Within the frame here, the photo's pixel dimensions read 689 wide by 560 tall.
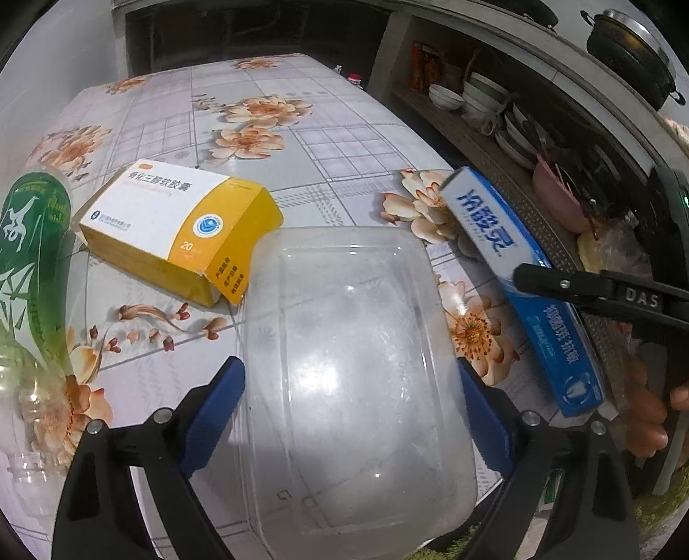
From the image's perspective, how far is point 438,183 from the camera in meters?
0.249

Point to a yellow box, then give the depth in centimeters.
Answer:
(174,230), 12.0 centimeters

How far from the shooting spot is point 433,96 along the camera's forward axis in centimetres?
71.4

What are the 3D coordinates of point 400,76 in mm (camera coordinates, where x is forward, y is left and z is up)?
(785, -206, 757)

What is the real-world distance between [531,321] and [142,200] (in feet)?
0.865

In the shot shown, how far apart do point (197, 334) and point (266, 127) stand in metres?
0.223

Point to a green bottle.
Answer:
(24, 266)

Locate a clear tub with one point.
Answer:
(356, 366)

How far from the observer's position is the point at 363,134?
0.902 feet

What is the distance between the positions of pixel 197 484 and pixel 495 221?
24.0cm

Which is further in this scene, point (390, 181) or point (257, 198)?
point (390, 181)

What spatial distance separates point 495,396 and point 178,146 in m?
0.304

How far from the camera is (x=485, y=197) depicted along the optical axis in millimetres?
175

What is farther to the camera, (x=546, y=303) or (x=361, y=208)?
(x=361, y=208)

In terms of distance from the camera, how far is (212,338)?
12.9 cm

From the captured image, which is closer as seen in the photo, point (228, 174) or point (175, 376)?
point (175, 376)

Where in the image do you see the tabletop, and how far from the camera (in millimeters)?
[299,136], 245 millimeters

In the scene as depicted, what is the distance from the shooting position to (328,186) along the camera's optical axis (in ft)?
0.692

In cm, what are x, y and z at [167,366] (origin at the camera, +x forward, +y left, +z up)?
(11.4, 9.2, -4.4)

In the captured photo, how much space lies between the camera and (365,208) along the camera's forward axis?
0.206 m

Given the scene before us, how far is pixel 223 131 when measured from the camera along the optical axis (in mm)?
230
